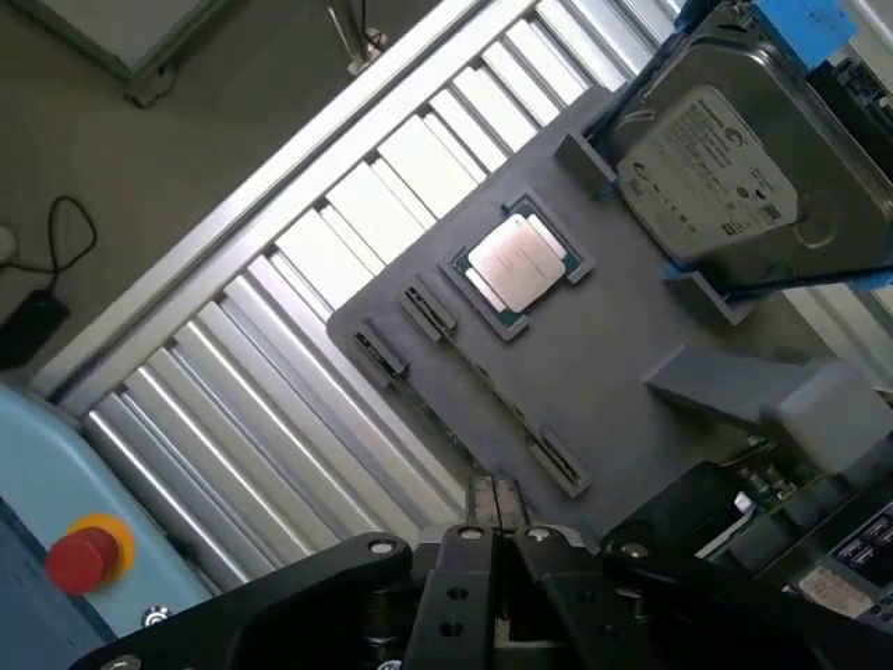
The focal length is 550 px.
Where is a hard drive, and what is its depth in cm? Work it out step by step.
Location: (712, 168)
Endpoints: (659, 59), (823, 280)
Apparent size = sqrt((823 - 659)^2 + (280 - 59)^2) = 275 px
True size: about 10.3 cm
Depth = focal length * true size / apparent size = 550 * 10.3 / 275 = 20.6 cm
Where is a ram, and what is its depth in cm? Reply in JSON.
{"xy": [489, 381], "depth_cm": 30.4}
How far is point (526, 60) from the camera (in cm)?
31.2
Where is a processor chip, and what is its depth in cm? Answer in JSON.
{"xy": [516, 265], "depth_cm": 29.3}
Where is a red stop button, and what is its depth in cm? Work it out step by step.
Location: (81, 554)
Endpoints: (70, 533), (97, 587)
Apparent size = sqrt((97 - 70)^2 + (587 - 533)^2) = 60 px
True size: about 2.9 cm
Depth = focal length * true size / apparent size = 550 * 2.9 / 60 = 26.6 cm
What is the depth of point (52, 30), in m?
0.967
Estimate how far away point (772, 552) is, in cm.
31.4
